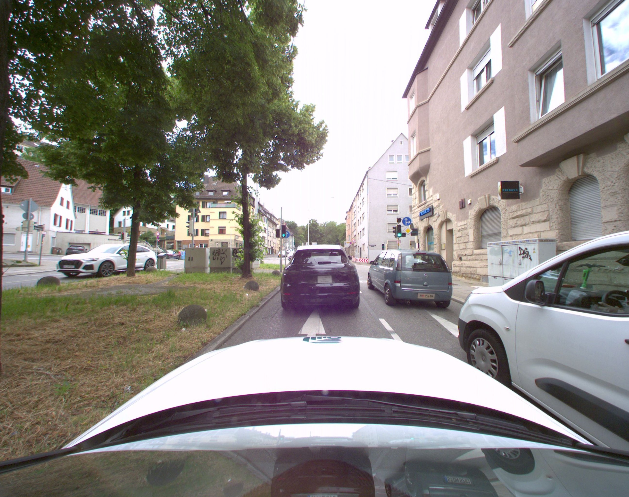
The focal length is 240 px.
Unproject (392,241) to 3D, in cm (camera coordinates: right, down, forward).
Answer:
(1128, -91, 3598)

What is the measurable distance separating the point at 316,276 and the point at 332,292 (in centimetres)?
49

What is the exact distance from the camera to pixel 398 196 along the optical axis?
120 ft

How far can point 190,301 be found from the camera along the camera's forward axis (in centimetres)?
566

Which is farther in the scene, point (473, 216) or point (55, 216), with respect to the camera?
point (55, 216)

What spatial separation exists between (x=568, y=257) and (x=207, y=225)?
2178 inches

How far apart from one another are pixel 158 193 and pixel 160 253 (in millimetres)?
4710

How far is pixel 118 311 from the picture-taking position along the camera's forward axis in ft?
14.8

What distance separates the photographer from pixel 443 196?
13400 mm

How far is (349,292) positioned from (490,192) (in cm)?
822

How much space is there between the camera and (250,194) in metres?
10.2

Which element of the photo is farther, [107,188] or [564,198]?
[107,188]

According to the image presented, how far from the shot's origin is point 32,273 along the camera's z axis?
12.8 metres

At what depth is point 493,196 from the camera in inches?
372

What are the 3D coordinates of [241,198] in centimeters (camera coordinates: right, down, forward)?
(-322, -200, 982)

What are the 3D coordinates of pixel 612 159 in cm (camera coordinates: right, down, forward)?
(683, -200, 548)

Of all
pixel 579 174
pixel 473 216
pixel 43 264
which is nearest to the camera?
pixel 579 174

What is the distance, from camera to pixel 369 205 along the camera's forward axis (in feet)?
120

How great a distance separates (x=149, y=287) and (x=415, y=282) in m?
8.55

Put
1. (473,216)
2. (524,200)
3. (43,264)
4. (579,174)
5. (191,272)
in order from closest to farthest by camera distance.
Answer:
1. (579,174)
2. (524,200)
3. (473,216)
4. (191,272)
5. (43,264)

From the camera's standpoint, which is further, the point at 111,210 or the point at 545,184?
the point at 111,210

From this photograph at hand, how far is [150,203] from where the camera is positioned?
29.4 feet

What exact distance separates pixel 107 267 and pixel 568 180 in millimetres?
18444
